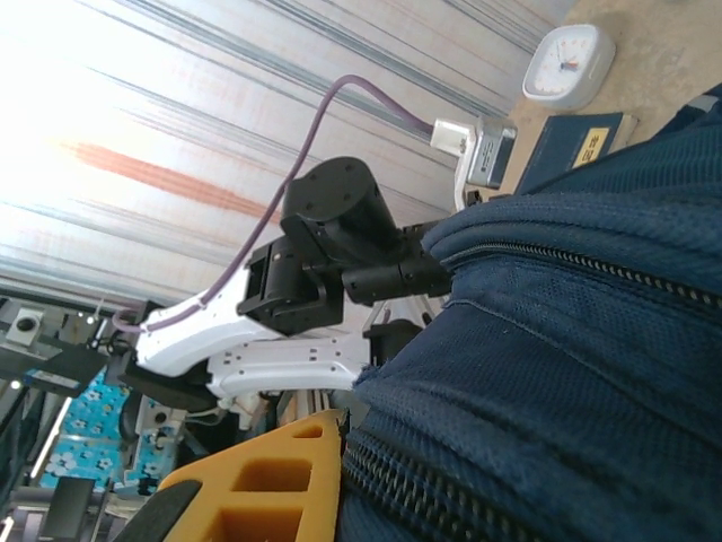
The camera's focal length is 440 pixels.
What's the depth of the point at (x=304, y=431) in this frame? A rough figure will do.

Close to 8 centimetres.

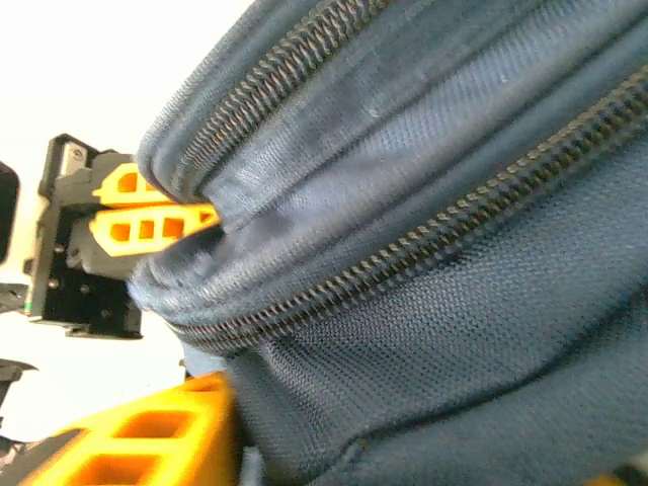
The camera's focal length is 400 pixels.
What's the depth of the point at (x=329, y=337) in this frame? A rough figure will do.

Close to 7 centimetres.

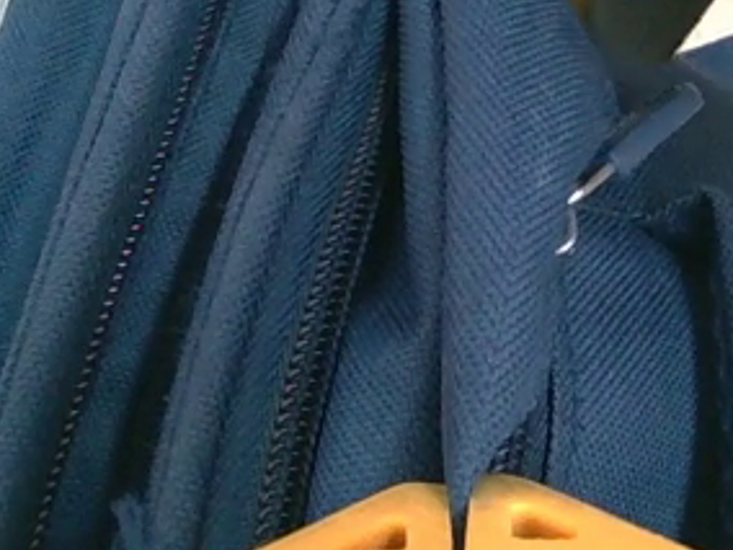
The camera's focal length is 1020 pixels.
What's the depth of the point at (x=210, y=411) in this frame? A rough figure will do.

Close to 11 centimetres.

